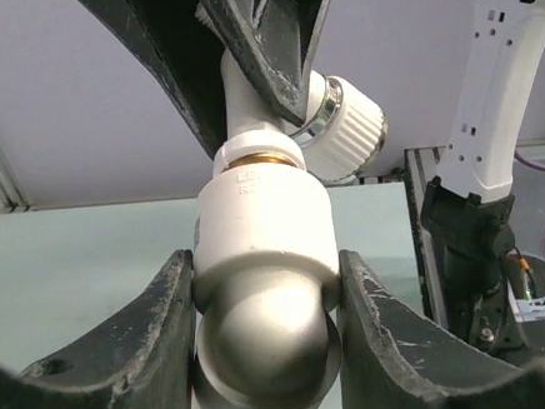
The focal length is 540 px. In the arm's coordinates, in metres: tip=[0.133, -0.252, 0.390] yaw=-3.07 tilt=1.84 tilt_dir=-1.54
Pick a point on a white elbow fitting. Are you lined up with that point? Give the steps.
White elbow fitting: at (266, 252)
Going straight down, the gripper lands at: (275, 260)
Error right in the picture ≈ 0.002 m
Error up in the picture ≈ -0.021 m
Picture right, in the arm's axes = (cos(yaw), sin(yaw)) = (cos(-3.07), sin(-3.07)) = (-0.997, -0.072)
Picture up, in the arm's axes = (-sin(yaw), cos(yaw)) = (0.072, -0.997)
Move = error right × picture right + error up × picture up = 0.002 × (-0.997, -0.072) + (-0.021) × (0.072, -0.997) = (-0.004, 0.021) m
Target = tip + move = (0.133, -0.252) + (-0.004, 0.021) = (0.129, -0.231) m
Length of the move = √((-0.004)² + 0.021²) = 0.021 m
Lined up (within 0.02 m)? 0.021 ≥ 0.02, so no
